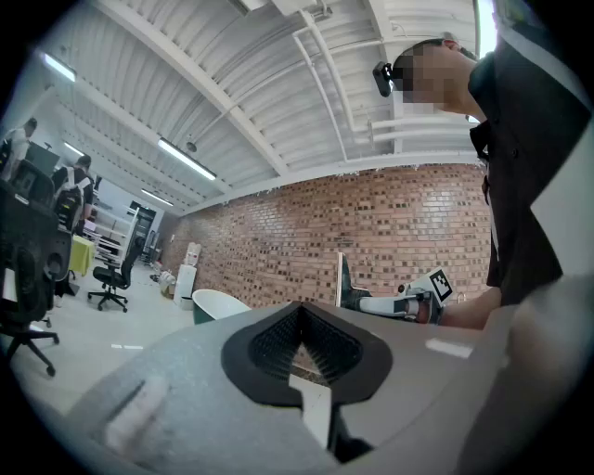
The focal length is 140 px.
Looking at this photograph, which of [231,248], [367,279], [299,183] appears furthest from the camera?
[231,248]

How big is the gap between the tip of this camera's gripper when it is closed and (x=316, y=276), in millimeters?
1420

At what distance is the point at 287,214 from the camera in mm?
1924

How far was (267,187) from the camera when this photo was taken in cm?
233.0

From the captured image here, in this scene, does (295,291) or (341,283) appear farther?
(295,291)

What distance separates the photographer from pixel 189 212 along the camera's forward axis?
13.035 ft

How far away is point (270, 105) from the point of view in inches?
51.79

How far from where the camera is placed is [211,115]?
1.37 meters

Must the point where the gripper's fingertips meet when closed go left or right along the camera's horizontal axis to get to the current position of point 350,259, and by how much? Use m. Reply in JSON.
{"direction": "right", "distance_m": 0.497}

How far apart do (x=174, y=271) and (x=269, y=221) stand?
3.71 meters

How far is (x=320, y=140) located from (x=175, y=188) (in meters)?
3.72

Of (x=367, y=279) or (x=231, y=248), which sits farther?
(x=231, y=248)

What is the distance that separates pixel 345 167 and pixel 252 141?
130.5 cm

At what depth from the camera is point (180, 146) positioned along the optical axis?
5.871 ft

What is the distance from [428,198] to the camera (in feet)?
3.76

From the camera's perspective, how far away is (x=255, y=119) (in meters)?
1.50

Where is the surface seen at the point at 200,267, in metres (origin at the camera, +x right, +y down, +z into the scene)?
(-2.134, 0.744, 2.589)

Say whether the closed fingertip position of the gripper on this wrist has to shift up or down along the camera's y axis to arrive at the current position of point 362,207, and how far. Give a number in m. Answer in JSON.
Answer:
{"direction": "up", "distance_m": 0.337}

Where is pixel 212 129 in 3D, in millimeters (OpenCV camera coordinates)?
(-1301, -1535, 1599)

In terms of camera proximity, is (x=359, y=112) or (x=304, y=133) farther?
(x=304, y=133)

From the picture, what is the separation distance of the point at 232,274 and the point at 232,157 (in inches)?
78.95

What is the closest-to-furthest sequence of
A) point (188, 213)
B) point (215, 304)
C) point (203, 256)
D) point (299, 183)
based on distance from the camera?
point (215, 304) < point (299, 183) < point (203, 256) < point (188, 213)

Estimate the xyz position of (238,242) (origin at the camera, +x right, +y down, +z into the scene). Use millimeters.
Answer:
(-1028, 161, 2217)

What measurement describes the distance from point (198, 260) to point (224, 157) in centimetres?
222.7

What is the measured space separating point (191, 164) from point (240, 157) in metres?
0.82

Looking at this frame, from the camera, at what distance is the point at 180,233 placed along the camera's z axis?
3917mm

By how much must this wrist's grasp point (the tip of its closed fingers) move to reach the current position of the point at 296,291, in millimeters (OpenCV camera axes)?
(-47, 606, 1390)
